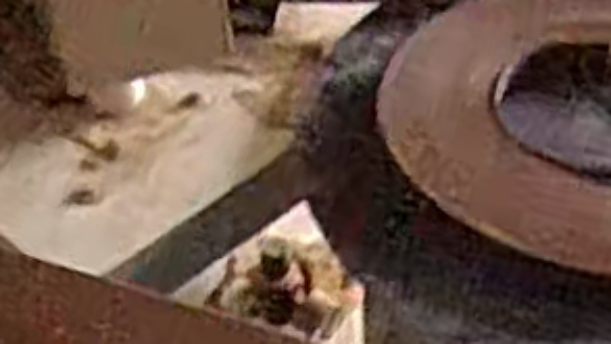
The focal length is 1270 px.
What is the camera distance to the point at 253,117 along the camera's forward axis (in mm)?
1030

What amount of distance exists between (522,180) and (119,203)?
29.8cm

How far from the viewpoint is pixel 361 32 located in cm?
108.7

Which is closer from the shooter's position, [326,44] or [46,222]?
[46,222]

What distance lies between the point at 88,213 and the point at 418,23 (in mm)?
324

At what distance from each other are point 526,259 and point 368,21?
327 millimetres

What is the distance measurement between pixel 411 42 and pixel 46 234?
337mm

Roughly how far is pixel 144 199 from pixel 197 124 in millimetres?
92

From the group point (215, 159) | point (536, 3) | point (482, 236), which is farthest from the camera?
point (536, 3)

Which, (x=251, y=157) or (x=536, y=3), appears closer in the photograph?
(x=251, y=157)

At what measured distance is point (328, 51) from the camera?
3.526 ft

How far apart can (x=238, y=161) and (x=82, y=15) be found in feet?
0.756

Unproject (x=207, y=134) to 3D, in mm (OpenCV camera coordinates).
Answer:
(-78, -30, 1007)

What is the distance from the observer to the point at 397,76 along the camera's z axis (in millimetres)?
1007

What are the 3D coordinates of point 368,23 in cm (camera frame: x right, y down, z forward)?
(5.3, -12.7, 109.7)

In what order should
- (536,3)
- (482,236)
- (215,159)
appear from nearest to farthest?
(482,236) < (215,159) < (536,3)

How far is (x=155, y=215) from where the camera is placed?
3.095 ft

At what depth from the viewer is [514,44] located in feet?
3.408

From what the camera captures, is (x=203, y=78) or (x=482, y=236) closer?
(x=482, y=236)

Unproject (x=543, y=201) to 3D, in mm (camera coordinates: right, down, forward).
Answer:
(164, 20, 885)

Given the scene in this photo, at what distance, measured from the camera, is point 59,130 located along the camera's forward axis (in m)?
1.020

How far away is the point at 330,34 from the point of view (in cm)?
109.4

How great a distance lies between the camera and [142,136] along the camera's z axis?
1.007 m
